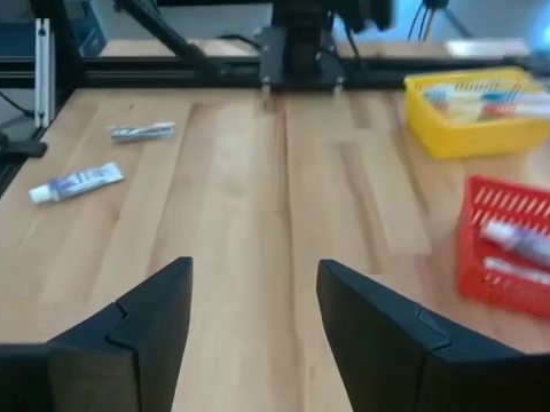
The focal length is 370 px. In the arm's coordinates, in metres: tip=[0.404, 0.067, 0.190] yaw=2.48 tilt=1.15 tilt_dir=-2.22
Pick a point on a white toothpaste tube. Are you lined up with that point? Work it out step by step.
White toothpaste tube: pixel (65, 187)
Where the gripper would land if it went straight down: below the image
Error right in the image ≈ -0.197 m
Error up in the image ≈ 0.243 m
Image right, in the arm's axes = (cos(yaw), sin(yaw)) = (cos(2.48), sin(2.48)) = (-0.789, 0.614)
Image up, in the arm's axes = (-sin(yaw), cos(yaw)) = (-0.614, -0.789)
Move = error right × image right + error up × image up = -0.197 × (-0.789, 0.614) + 0.243 × (-0.614, -0.789) = (0.006, -0.313) m
New position = tip + move = (0.404, 0.067) + (0.006, -0.313) = (0.410, -0.246) m
Distance to move = √(0.006² + (-0.313)²) = 0.313 m
Lined up (within 0.02 m)? 0.313 ≥ 0.02, so no
